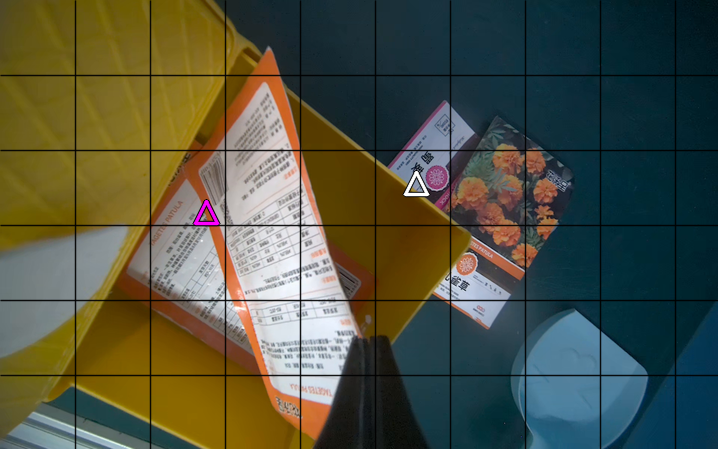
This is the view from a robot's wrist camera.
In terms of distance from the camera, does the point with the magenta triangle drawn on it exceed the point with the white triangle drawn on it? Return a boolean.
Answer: False
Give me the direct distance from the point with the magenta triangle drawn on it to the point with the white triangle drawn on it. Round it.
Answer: 19 cm.
